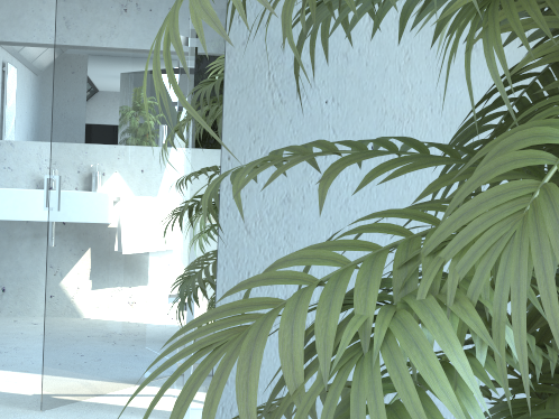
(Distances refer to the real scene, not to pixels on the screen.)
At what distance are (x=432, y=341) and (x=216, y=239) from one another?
125cm

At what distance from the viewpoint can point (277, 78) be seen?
188cm

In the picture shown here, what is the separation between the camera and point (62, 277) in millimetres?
1861

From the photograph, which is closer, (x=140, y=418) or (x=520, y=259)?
(x=520, y=259)

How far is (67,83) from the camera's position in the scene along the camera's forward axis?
1.85m

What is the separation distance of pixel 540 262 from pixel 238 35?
1.32 metres

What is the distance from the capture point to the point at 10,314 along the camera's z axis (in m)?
1.85

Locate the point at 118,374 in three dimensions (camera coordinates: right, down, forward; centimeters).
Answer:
(-30, 31, 188)

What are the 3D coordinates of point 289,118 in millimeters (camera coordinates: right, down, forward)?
(18, -174, 1884)

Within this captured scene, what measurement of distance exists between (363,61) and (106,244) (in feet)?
1.96

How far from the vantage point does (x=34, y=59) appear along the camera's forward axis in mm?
1843

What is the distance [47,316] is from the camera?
1860mm

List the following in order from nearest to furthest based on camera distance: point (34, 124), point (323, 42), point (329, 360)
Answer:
1. point (329, 360)
2. point (323, 42)
3. point (34, 124)

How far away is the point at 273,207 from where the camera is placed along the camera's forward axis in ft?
6.19

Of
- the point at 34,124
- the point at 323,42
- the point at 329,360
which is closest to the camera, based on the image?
the point at 329,360

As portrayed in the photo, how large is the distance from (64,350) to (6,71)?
1.72 feet

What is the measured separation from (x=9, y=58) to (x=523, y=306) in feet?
4.66

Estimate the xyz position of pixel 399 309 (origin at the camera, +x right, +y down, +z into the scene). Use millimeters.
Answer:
(80, 67, 661)

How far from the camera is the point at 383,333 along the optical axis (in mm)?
633

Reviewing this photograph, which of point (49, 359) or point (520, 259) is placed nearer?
point (520, 259)

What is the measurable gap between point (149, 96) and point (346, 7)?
2.76 feet

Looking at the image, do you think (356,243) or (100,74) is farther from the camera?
(100,74)

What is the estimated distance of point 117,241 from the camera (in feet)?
6.14
